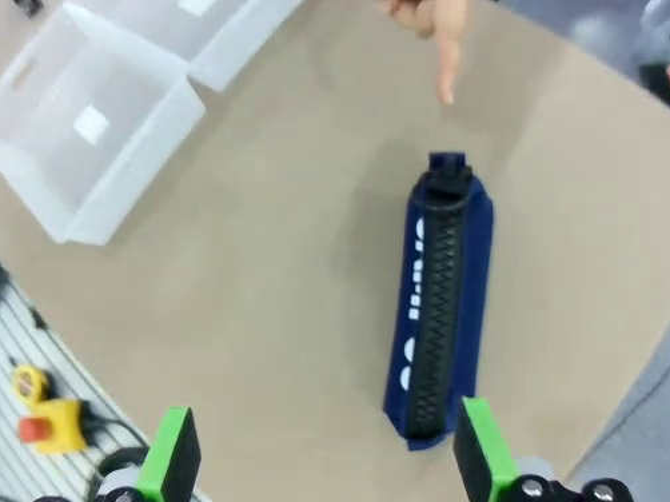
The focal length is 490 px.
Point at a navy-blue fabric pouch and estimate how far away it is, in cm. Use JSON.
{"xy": [450, 207], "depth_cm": 32.9}
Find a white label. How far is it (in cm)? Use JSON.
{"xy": [195, 0], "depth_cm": 54.7}
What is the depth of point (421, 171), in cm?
44.3
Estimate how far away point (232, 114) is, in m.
0.500
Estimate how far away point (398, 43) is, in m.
0.472
